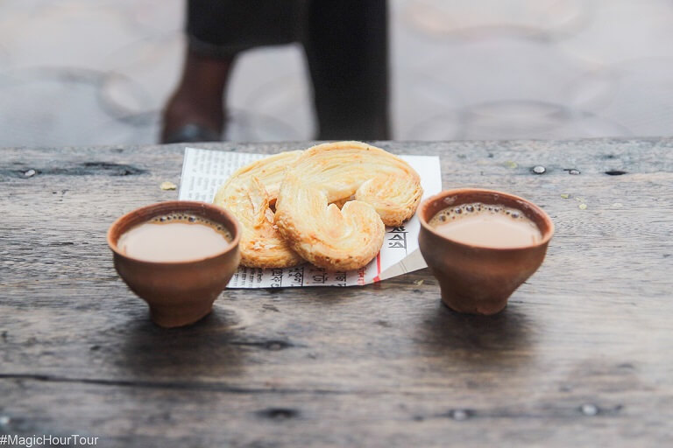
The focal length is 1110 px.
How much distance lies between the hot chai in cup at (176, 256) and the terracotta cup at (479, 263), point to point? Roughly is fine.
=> 6 inches.
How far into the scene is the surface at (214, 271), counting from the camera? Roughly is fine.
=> 22 inches.
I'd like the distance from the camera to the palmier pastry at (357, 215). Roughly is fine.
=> 25 inches.
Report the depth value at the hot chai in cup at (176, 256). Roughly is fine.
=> 22 inches.
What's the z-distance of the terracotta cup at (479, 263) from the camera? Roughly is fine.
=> 22 inches.
